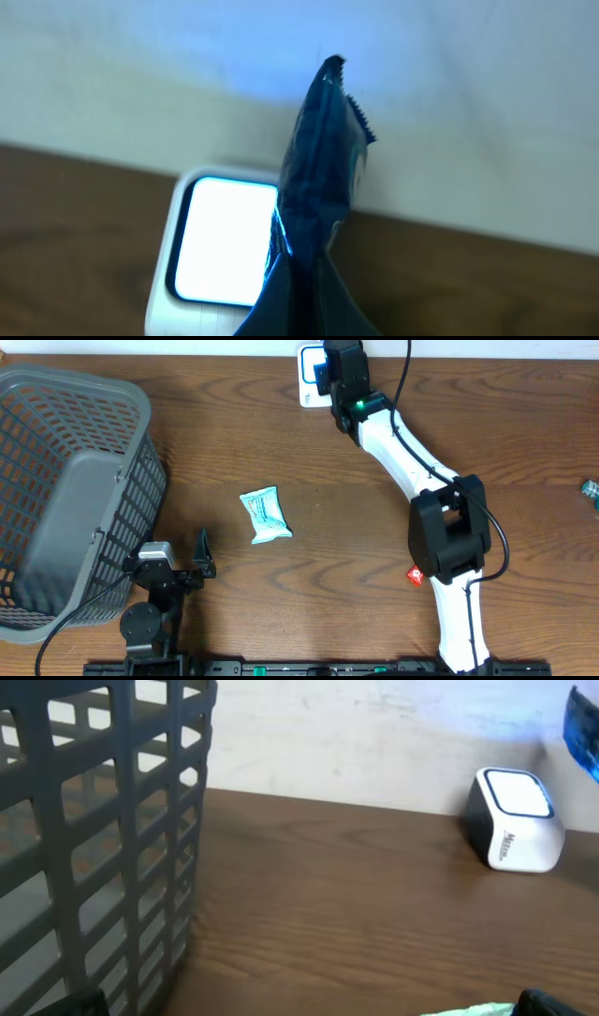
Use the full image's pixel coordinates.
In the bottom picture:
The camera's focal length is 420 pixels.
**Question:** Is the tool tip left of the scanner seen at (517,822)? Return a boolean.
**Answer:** True

